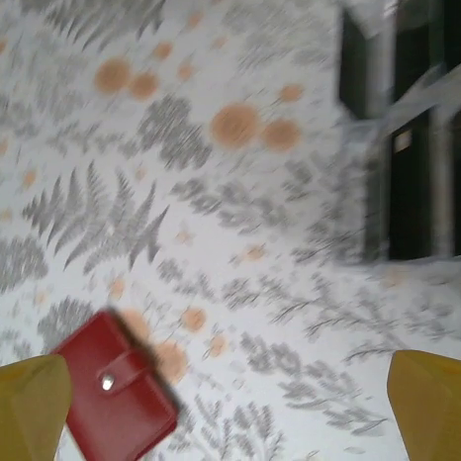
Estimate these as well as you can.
Q: Could you tell me the width of the red closing strap located at (130, 366)?
A: Roughly 2.1 cm.
Q: Need to know how long the red closing strap located at (130, 366) is before moving on.
A: I'd say 4.2 cm.
Q: Looking at this photo, what's the depth of the red card holder located at (121, 414)?
A: About 28.0 cm.
